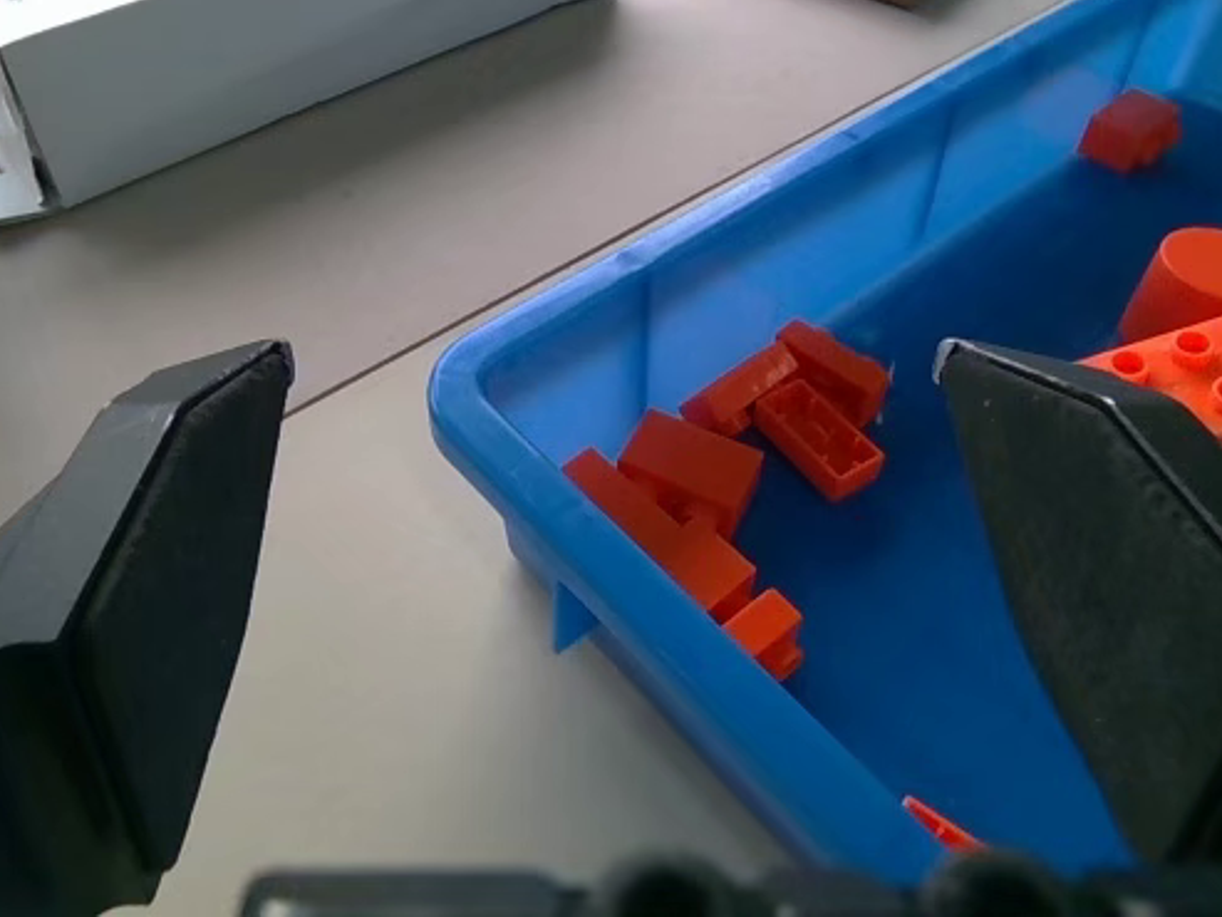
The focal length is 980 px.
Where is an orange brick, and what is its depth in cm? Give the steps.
Position in the image: (690, 464)
Endpoints: (631, 441), (749, 497)
Span in pixels = √((749 − 631)² + (497 − 441)²) = 131 px
Actual span ≈ 2.9 cm
Depth = focal length × actual span / span in pixels = 980 × 2.9 / 131 = 21.7 cm
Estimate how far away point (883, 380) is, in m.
0.240
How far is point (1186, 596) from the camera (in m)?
0.066
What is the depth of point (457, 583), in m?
0.218
